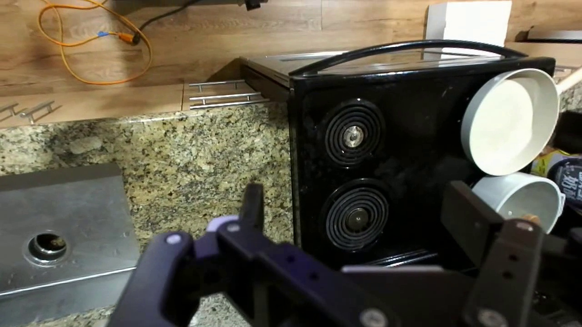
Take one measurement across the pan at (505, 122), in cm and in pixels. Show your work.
Physical span ≈ 29.4 cm
Edge pixels: (482, 170), (537, 69)
Apparent span = √((537 - 482)² + (170 - 69)²) = 115 px
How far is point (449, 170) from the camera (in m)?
0.967
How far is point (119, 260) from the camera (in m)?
1.020
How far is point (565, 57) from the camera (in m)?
1.327
